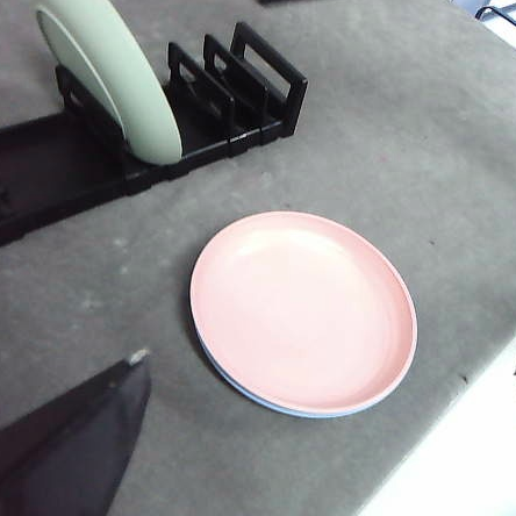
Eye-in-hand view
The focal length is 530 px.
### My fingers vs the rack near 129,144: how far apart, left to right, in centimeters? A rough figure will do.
Left by 18 cm

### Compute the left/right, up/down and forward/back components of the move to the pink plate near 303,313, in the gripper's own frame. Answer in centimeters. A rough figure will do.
Left by 3 cm, down by 16 cm, forward by 32 cm

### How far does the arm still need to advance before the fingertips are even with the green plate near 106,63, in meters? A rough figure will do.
0.29 m

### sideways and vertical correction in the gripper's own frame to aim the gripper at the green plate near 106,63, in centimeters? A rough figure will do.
Left by 16 cm, up by 6 cm

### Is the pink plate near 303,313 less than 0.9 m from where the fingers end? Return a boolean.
True

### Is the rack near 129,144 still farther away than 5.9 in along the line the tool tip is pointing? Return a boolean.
True

